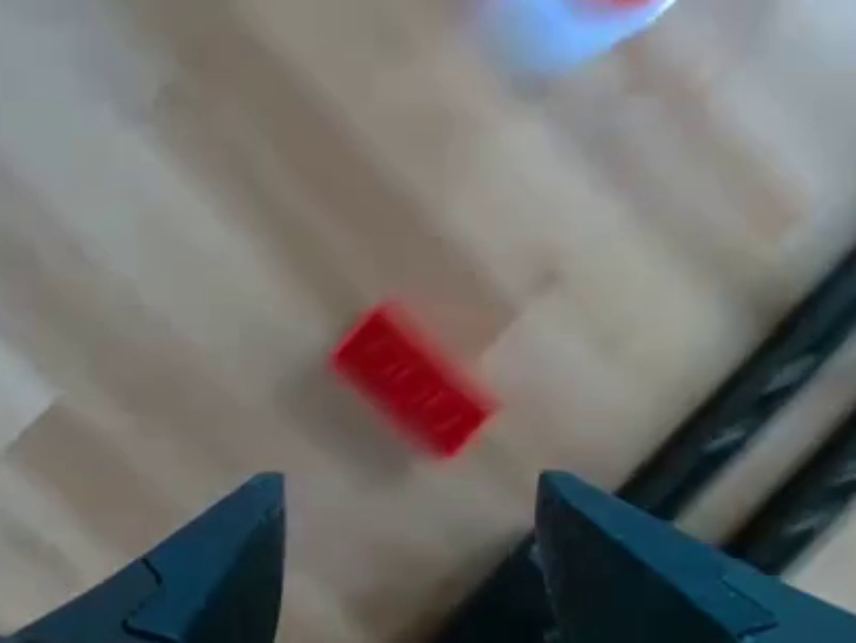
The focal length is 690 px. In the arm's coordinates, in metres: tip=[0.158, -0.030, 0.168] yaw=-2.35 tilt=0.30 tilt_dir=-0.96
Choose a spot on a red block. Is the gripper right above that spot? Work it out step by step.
Red block: at (408, 381)
Spot straight below the gripper: (355, 401)
Gap right in the picture ≈ 0.021 m
Gap up in the picture ≈ 0.009 m
Picture right, in the arm's axes = (cos(yaw), sin(yaw)) = (cos(-2.35), sin(-2.35)) = (-0.703, -0.711)
Picture up, in the arm's axes = (-sin(yaw), cos(yaw)) = (0.711, -0.703)
Move = gap right × picture right + gap up × picture up = 0.021 × (-0.703, -0.711) + 0.009 × (0.711, -0.703) = (-0.008, -0.021) m
Goal = tip + move = (0.158, -0.030) + (-0.008, -0.021) = (0.150, -0.051) m
Length of the move = √((-0.008)² + (-0.021)²) = 0.022 m
Lined up (within 0.02 m)? 0.022 ≥ 0.02, so no
